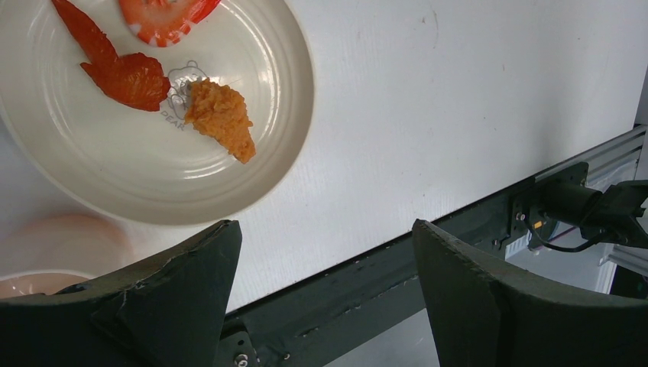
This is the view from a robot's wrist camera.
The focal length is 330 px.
**Question:** the depth at the spot at pixel [319, 82], in cm?
**Answer:** 29.4 centimeters

**Question:** How much depth separates the spot at pixel [270, 97] from the spot at pixel [349, 344], in cm?
**Answer:** 14.2 centimeters

**Question:** What's the camera depth reading for the spot at pixel [265, 322], in cm?
**Answer:** 34.4 centimeters

